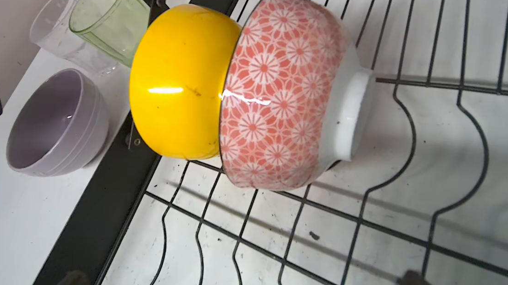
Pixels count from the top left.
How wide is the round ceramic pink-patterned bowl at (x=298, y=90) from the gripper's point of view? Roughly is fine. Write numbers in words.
seven centimetres

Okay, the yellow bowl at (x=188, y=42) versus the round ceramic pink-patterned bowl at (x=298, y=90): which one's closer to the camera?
the round ceramic pink-patterned bowl

